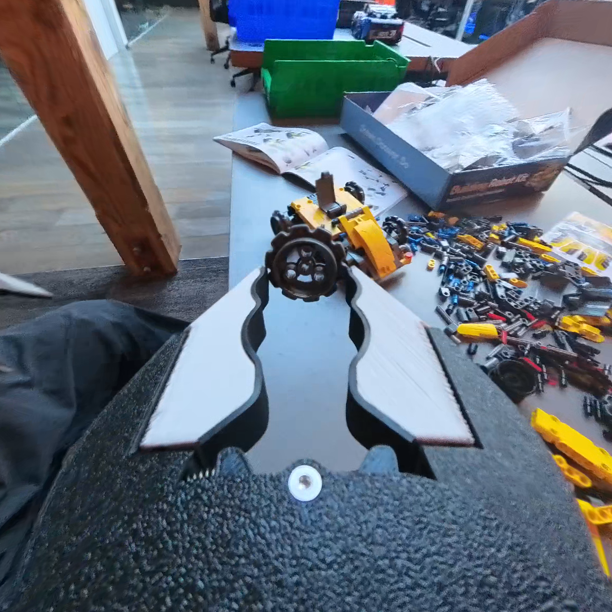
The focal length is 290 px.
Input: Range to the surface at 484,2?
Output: 94.3 inches
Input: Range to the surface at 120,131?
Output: 34.0 inches
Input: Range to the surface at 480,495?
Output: 2.1 inches
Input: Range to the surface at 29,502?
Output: 13.1 inches
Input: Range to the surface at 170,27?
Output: 180.9 inches
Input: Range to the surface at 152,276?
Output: 48.7 inches
